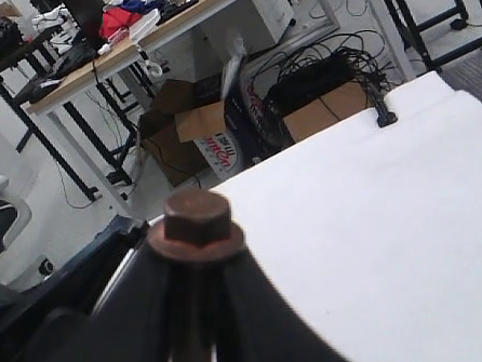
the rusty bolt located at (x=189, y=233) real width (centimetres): 1.8
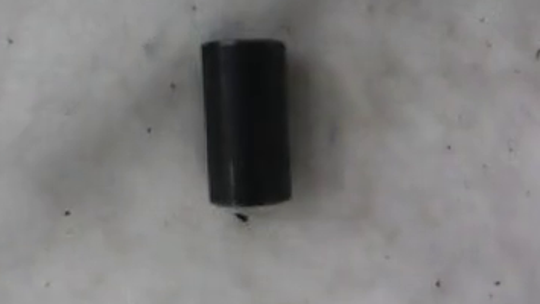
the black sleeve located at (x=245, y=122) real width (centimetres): 1.6
